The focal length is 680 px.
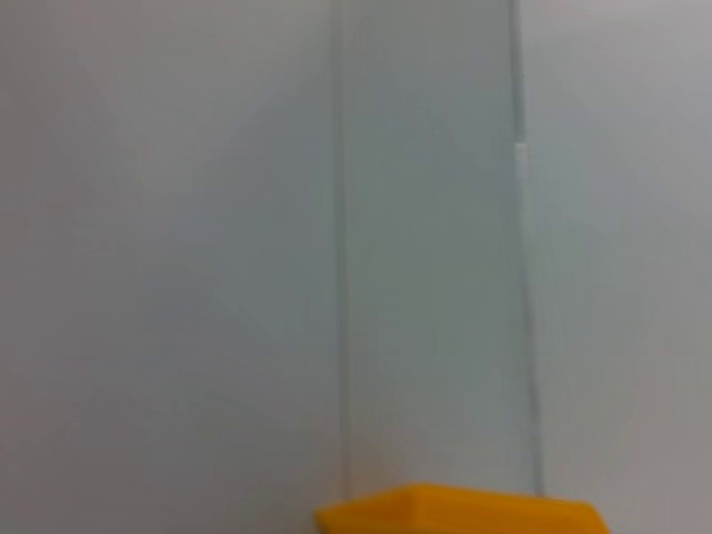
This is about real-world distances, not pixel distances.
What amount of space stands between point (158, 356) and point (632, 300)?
616 mm

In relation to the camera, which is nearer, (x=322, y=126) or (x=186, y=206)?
(x=186, y=206)

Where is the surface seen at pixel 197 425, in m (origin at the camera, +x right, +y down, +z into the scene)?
(-0.109, 0.113, 0.491)

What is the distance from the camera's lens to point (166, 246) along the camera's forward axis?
486 millimetres

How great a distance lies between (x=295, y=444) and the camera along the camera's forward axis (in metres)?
0.568

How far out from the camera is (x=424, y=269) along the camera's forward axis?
75.2cm

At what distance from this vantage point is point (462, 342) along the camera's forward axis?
0.800 meters

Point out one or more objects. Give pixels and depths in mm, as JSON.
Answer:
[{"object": "yellow bin", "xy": [467, 513], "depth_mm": 616}]

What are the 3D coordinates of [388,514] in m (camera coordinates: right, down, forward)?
(0.037, 0.227, 0.631)

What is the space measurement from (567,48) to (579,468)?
559 mm

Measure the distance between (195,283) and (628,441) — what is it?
0.606 metres

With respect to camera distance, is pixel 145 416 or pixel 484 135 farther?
pixel 484 135

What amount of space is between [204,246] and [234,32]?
186 mm

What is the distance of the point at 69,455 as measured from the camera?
0.416m

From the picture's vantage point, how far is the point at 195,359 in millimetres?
495

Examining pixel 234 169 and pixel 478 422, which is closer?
pixel 234 169

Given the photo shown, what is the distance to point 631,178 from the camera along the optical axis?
2.829 feet

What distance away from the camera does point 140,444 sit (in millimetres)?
454
